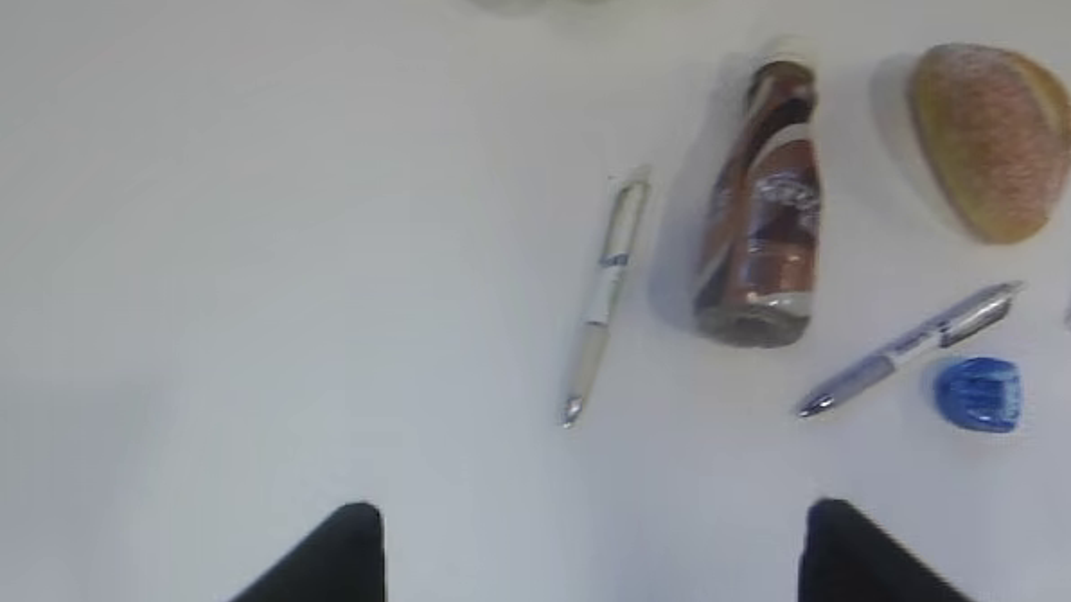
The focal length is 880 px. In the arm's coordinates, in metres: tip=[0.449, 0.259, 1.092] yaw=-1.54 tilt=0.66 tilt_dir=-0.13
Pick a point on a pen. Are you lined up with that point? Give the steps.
Pen: pixel (989, 306)
Going straight down, the gripper lands at: (503, 578)
Offset right in the picture ≈ 0.256 m
Offset up in the picture ≈ 0.143 m
Picture right, in the arm's axes = (cos(yaw), sin(yaw)) = (cos(-1.54), sin(-1.54)) = (0.031, -1.000)
Picture up, in the arm's axes = (-sin(yaw), cos(yaw)) = (1.000, 0.031)
Move = offset right × picture right + offset up × picture up = 0.256 × (0.031, -1.000) + 0.143 × (1.000, 0.031) = (0.151, -0.252) m
Target = tip + move = (0.449, 0.259) + (0.151, -0.252) = (0.600, 0.007) m
Length of the move = √(0.151² + (-0.252)²) = 0.294 m
Lined up (within 0.02 m)? 0.294 ≥ 0.02, so no
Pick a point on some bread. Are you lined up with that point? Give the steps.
Bread: pixel (996, 126)
Going straight down, the gripper lands at: (503, 578)
Offset right in the picture ≈ 0.238 m
Offset up in the picture ≈ 0.221 m
Picture right, in the arm's axes = (cos(yaw), sin(yaw)) = (cos(-1.54), sin(-1.54)) = (0.031, -1.000)
Picture up, in the arm's axes = (-sin(yaw), cos(yaw)) = (1.000, 0.031)
Move = offset right × picture right + offset up × picture up = 0.238 × (0.031, -1.000) + 0.221 × (1.000, 0.031) = (0.228, -0.231) m
Target = tip + move = (0.449, 0.259) + (0.228, -0.231) = (0.677, 0.028) m
Length of the move = √(0.228² + (-0.231)²) = 0.325 m
Lined up (within 0.02 m)? 0.325 ≥ 0.02, so no
